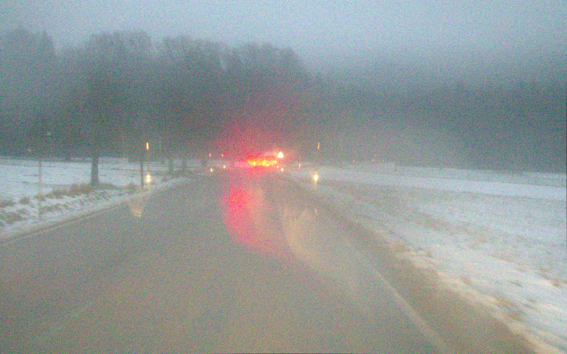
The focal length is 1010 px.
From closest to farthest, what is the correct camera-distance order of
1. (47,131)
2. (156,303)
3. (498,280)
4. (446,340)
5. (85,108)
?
(446,340), (156,303), (498,280), (47,131), (85,108)

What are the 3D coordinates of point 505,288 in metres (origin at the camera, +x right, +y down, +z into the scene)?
(2.86, 1.46, 12.95)

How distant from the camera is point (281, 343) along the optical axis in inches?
333

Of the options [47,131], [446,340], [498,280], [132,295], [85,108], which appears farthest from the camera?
[85,108]

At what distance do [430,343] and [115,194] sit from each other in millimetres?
39287

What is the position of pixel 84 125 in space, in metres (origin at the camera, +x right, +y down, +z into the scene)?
(-10.34, -2.51, 53.15)

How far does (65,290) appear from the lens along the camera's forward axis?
11908 millimetres

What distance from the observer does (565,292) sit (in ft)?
44.5

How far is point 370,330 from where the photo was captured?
9.21m

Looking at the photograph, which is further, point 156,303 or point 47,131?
point 47,131

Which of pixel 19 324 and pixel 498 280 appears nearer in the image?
pixel 19 324

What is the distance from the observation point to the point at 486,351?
8.24 meters

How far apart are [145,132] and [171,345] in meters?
46.0

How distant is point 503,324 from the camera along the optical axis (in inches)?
367

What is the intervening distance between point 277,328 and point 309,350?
3.18 feet

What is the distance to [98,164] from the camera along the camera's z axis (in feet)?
180

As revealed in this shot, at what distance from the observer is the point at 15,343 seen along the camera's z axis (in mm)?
8367

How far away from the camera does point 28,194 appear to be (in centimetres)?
3545

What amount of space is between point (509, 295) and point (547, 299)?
50cm

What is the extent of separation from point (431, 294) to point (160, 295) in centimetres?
307

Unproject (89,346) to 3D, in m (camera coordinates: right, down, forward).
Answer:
(-1.57, 1.41, 8.26)

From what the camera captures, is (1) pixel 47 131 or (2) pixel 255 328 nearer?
(2) pixel 255 328

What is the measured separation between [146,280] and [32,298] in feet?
6.07
